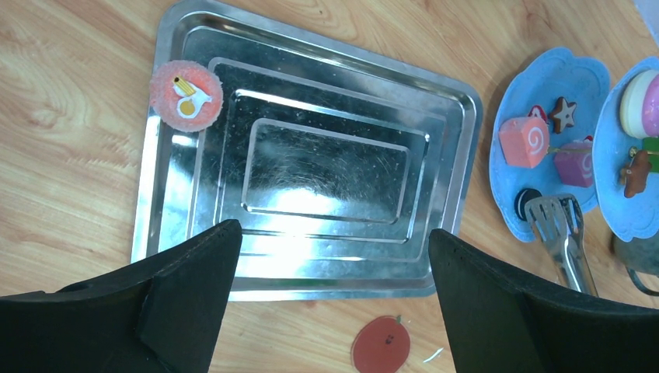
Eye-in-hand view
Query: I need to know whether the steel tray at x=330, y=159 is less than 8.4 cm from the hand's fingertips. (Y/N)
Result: N
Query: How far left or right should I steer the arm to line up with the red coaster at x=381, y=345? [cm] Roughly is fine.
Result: 6 cm to the right
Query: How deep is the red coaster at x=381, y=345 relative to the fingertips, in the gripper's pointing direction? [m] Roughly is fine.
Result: Roughly 0.04 m
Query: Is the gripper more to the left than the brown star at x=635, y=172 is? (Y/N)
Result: Y
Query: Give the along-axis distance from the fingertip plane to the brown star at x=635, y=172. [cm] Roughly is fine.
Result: Roughly 16 cm
